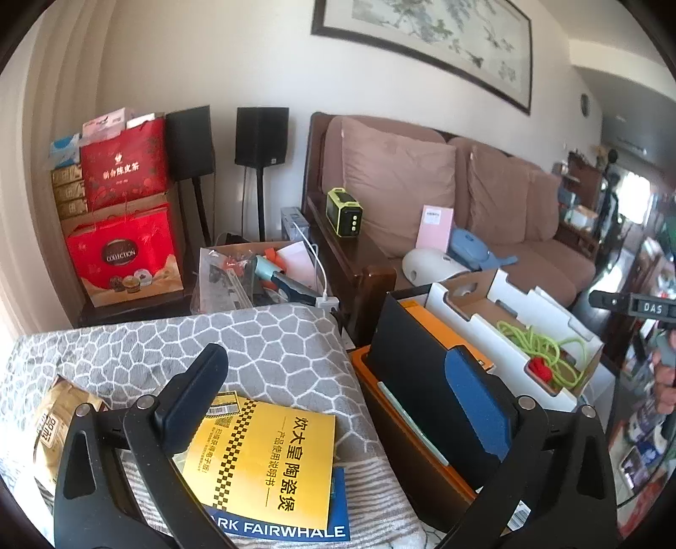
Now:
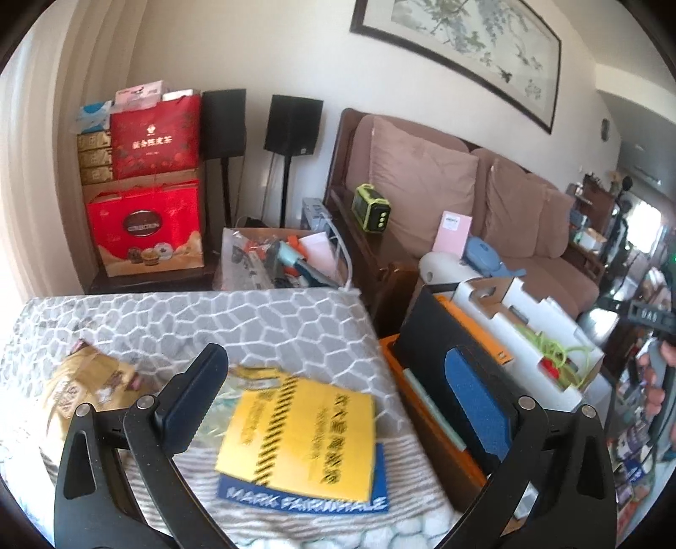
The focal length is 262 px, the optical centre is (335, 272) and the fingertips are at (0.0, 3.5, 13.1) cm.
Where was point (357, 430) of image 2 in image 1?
[315, 455]
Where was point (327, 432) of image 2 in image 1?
[283, 458]
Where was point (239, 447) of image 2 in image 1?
[198, 473]
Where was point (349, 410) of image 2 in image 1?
[307, 435]
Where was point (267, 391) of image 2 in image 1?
[225, 417]
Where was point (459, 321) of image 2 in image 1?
[427, 329]
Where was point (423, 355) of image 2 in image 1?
[397, 366]
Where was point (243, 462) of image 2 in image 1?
[203, 487]
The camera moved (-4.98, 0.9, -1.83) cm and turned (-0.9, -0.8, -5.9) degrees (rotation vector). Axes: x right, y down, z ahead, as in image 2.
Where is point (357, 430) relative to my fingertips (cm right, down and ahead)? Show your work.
In image 1: (315, 455)
Lens distortion: too large to triangulate
Depth by eye ≈ 20.3 cm
Right of the camera ≈ 1.9 cm
Down from the camera ≈ 14.2 cm
From the fingertips = (right, down, depth) - fingertips = (1.9, 14.2, 20.3) - (0.0, 3.5, 13.1) = (1.9, 10.7, 7.2) cm
Between the fingers? no
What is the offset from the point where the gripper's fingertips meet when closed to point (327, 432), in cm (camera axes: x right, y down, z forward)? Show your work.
In image 1: (283, 458)
Lens distortion: too large to triangulate
Depth by eye ≈ 19.6 cm
Right of the camera ≈ -0.7 cm
Down from the camera ≈ 13.9 cm
From the fingertips = (right, down, depth) - fingertips = (-0.7, 13.9, 19.6) - (0.0, 3.5, 13.1) = (-0.7, 10.4, 6.5) cm
Between the fingers? no
